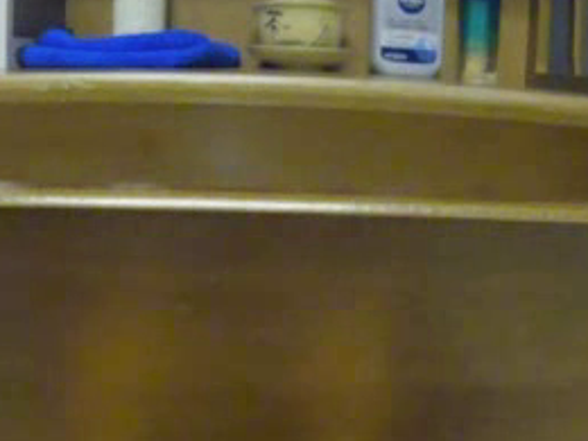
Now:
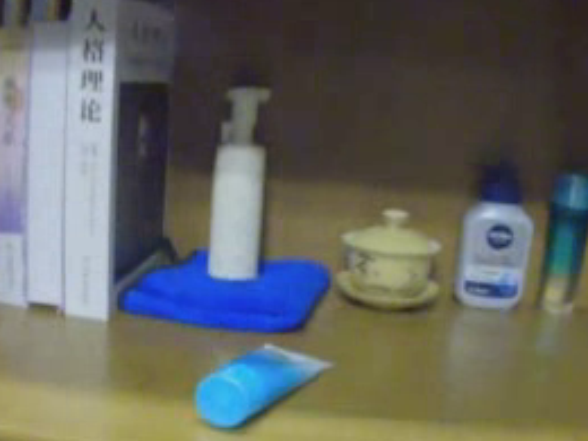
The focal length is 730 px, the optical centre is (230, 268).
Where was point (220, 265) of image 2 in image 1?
[125, 29]
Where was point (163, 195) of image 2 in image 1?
out of view
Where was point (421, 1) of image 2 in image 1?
out of view
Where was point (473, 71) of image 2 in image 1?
out of view
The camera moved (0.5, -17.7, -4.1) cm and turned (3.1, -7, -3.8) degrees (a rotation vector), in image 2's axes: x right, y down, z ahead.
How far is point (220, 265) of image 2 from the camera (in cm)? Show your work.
Match in image 1: (125, 29)
Lens distortion: too large to triangulate
Depth by eye ≈ 61.4 cm
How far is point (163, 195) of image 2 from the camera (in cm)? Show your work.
Match in image 1: out of view, so can't triangulate
Depth by eye ≈ 66.2 cm
